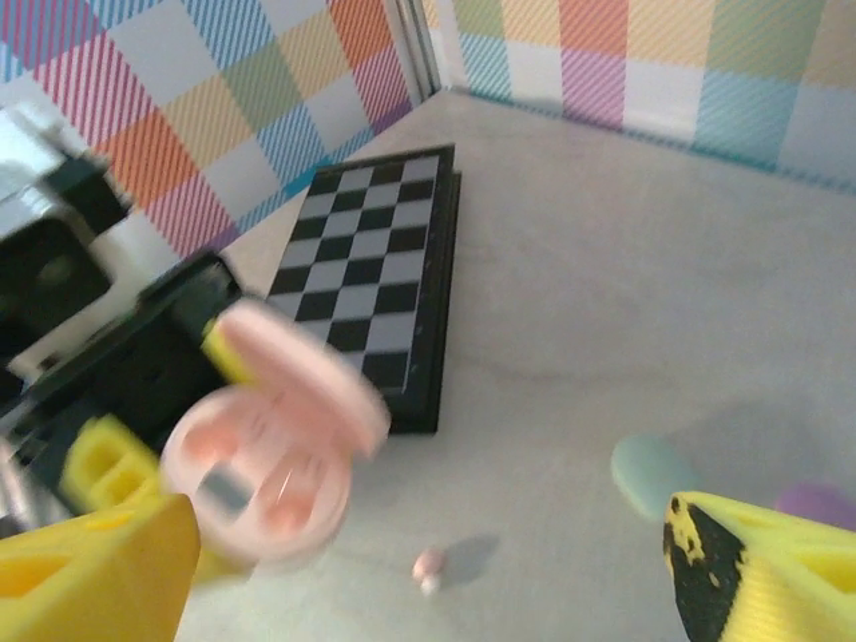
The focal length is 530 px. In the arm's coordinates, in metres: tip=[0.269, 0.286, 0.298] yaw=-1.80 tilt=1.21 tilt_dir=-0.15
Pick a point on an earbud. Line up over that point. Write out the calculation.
Earbud: at (428, 569)
Going straight down, the gripper lands: below the image
Offset right in the image: about -0.061 m
Offset up in the image: about 0.079 m
Image right, in the arm's axes = (cos(yaw), sin(yaw)) = (cos(-1.80), sin(-1.80)) = (-0.227, -0.974)
Image up, in the arm's axes = (-sin(yaw), cos(yaw)) = (0.974, -0.227)
Move = offset right * image right + offset up * image up = -0.061 * (-0.227, -0.974) + 0.079 * (0.974, -0.227) = (0.091, 0.041) m
New position = tip + move = (0.269, 0.286) + (0.091, 0.041) = (0.360, 0.327) m
Length of the move = sqrt(0.091^2 + 0.041^2) = 0.100 m
Lined up to begin with (within 0.02 m)? 0.100 >= 0.02, so no
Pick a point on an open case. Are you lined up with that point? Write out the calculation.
Open case: at (274, 462)
Going straight down, the gripper lands: below the image
Offset right in the image: about -0.051 m
Offset up in the image: about 0.034 m
Image right, in the arm's axes = (cos(yaw), sin(yaw)) = (cos(-1.80), sin(-1.80)) = (-0.227, -0.974)
Image up, in the arm's axes = (-sin(yaw), cos(yaw)) = (0.974, -0.227)
Move = offset right * image right + offset up * image up = -0.051 * (-0.227, -0.974) + 0.034 * (0.974, -0.227) = (0.045, 0.042) m
New position = tip + move = (0.269, 0.286) + (0.045, 0.042) = (0.314, 0.328) m
Length of the move = sqrt(0.045^2 + 0.042^2) = 0.062 m
Lined up (within 0.02 m)? 0.062 >= 0.02, so no
